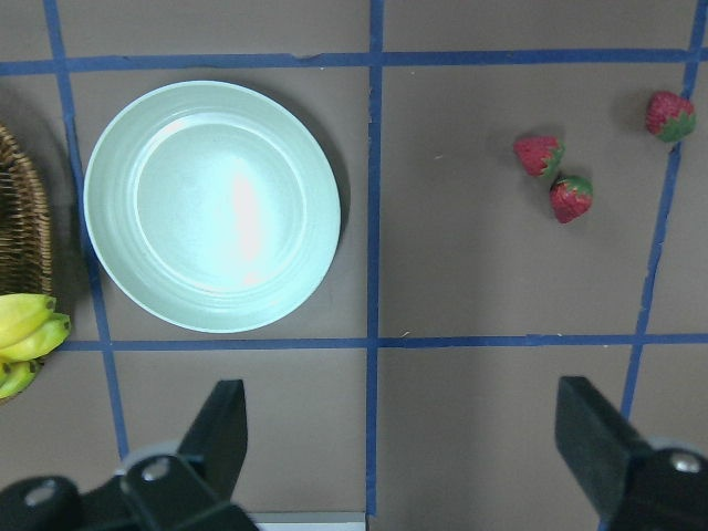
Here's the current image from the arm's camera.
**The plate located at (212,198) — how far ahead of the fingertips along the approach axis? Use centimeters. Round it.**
About 26 centimetres.

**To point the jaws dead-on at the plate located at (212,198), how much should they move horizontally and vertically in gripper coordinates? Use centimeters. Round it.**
Left by 14 centimetres; up by 4 centimetres.

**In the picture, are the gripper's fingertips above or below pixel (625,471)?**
Above.

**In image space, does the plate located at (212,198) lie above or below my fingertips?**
Above.

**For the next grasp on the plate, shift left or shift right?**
Left.

